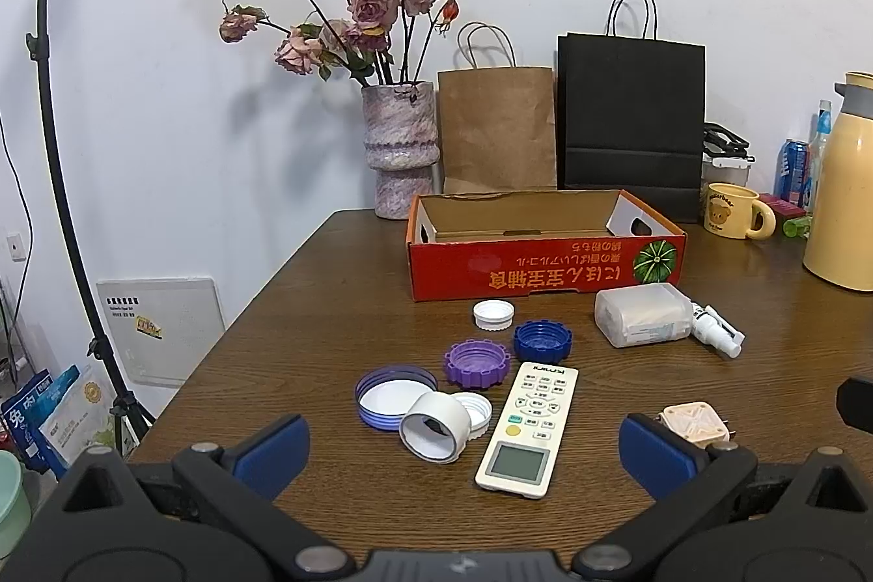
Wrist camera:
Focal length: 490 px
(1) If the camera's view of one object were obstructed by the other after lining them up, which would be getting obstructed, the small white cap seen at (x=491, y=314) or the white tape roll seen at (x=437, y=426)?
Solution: the small white cap
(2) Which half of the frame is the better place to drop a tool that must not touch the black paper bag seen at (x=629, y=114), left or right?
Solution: left
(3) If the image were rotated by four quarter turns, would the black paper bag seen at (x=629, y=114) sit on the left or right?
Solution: right
